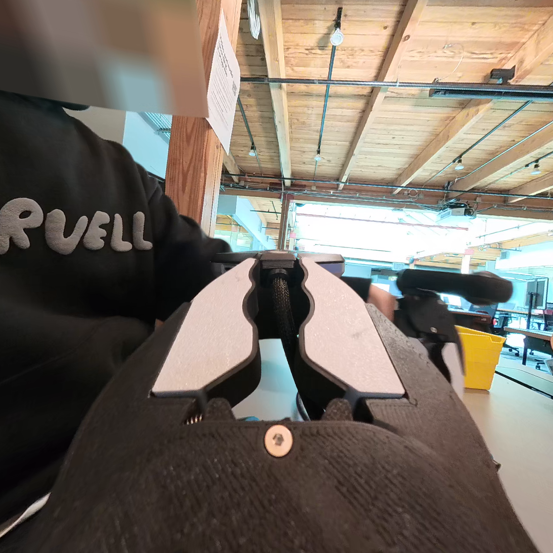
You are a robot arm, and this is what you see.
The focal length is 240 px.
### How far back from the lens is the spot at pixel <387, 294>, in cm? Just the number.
29.9

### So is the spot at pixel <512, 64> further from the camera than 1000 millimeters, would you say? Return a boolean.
True

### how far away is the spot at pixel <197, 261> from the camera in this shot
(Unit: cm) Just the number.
36.8

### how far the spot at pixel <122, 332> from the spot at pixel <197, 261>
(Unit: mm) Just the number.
136

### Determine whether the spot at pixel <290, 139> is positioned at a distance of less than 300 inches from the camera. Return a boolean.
True

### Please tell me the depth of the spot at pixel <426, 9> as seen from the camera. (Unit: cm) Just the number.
211.0

